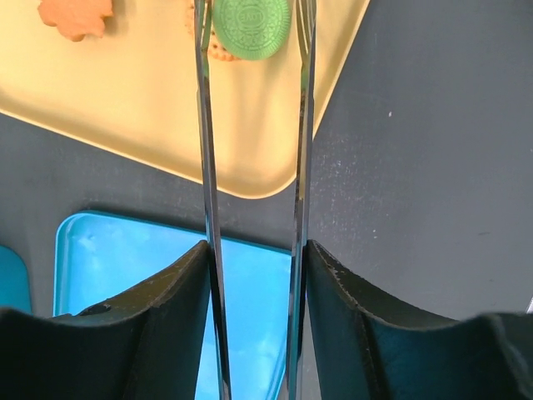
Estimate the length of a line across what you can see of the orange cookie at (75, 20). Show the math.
Real size: about 3.5 cm
Edges: (42, 20), (102, 20)
Apparent size = 102 - 42 = 60 px
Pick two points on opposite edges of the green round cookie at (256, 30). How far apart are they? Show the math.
Real size: about 4.0 cm
Edges: (215, 30), (289, 30)
Apparent size = 289 - 215 = 74 px
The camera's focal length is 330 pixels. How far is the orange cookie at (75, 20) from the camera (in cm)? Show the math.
Distance = focal length * real size / apparent size = 330 * 3.5 / 60 = 19.2 cm
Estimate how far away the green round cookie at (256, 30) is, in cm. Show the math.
Distance = focal length * real size / apparent size = 330 * 4.0 / 74 = 17.8 cm
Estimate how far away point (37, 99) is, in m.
0.209
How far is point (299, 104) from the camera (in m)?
0.213
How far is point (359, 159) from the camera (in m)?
0.227
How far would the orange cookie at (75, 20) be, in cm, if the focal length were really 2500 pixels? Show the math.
Distance = focal length * real size / apparent size = 2500 * 3.5 / 60 = 145.8 cm
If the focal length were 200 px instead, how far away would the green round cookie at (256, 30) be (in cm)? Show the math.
Distance = focal length * real size / apparent size = 200 * 4.0 / 74 = 10.8 cm
